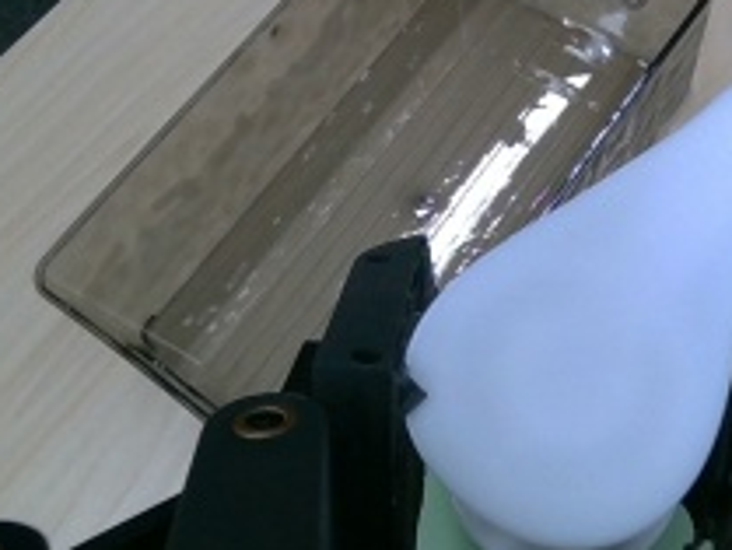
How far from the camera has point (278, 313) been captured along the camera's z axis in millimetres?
362

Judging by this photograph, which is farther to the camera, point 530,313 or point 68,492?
point 68,492

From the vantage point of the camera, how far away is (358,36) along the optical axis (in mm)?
382

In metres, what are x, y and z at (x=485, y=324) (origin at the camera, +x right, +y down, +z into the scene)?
(0.014, 0.006, 0.085)

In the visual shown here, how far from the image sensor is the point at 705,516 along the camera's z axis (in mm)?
85

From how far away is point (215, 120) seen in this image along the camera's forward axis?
0.34 metres

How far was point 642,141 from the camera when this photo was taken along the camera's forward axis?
0.33m

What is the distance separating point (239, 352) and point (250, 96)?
0.12 metres

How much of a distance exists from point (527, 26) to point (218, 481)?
36.8cm

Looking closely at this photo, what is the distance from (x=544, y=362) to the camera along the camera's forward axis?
0.08m

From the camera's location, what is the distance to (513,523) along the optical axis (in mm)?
78

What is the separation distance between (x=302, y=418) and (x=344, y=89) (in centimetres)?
33.9

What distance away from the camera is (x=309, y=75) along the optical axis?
369mm

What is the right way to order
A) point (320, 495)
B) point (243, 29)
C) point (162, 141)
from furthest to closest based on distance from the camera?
point (243, 29) > point (162, 141) > point (320, 495)

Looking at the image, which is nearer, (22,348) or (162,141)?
(162,141)

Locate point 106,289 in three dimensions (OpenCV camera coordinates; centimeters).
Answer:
(-10.8, 0.6, 34.2)

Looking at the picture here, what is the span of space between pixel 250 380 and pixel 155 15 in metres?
0.23

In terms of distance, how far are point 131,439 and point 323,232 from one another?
0.415 ft

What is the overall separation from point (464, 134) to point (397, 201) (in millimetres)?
48

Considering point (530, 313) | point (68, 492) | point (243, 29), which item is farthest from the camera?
point (243, 29)

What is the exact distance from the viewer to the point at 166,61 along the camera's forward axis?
0.44 meters

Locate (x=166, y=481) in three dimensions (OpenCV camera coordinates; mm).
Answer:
(-85, 89, 345)

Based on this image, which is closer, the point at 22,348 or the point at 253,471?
the point at 253,471
